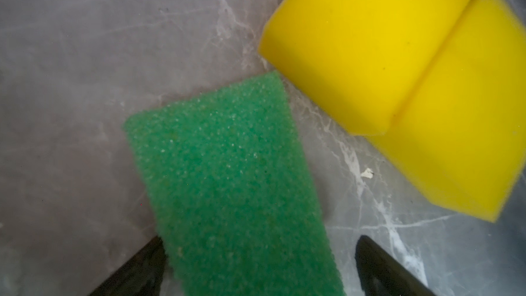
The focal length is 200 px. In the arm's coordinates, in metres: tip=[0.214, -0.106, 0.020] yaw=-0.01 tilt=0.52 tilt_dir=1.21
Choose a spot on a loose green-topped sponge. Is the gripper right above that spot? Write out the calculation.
Loose green-topped sponge: at (231, 182)
Where the gripper would land: (260, 249)
Error right in the picture ≈ -0.014 m
Error up in the picture ≈ 0.032 m
Picture right, in the arm's axes = (cos(yaw), sin(yaw)) = (cos(-0.01), sin(-0.01)) = (1.000, -0.010)
Picture up, in the arm's axes = (-sin(yaw), cos(yaw)) = (0.010, 1.000)
Move = error right × picture right + error up × picture up = -0.014 × (1.000, -0.010) + 0.032 × (0.010, 1.000) = (-0.014, 0.032) m
New position = tip + move = (0.214, -0.106) + (-0.014, 0.032) = (0.200, -0.074) m
Distance to move = √((-0.014)² + 0.032²) = 0.035 m
Lined up (within 0.02 m)? 0.035 ≥ 0.02, so no
